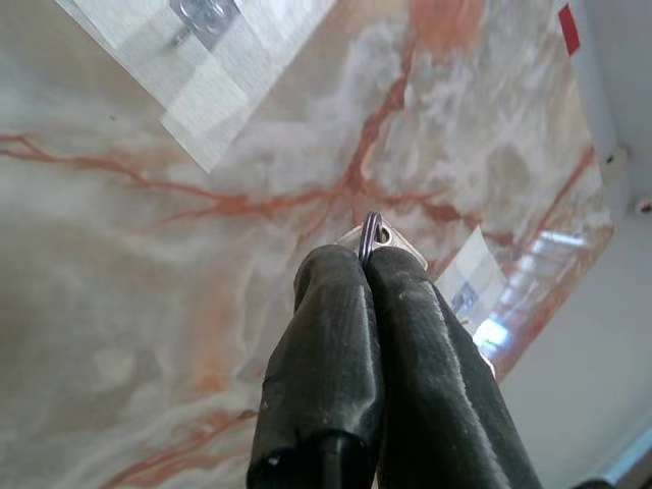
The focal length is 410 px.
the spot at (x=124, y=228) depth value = 21.8 centimeters.
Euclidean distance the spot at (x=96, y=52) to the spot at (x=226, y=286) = 14.5 centimeters.
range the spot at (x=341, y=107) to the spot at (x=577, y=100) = 30.5 centimeters.
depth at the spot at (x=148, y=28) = 19.3 centimeters.
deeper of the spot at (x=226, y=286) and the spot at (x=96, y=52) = The spot at (x=226, y=286).
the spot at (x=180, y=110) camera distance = 21.3 centimeters.
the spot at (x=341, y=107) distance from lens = 26.7 centimeters.
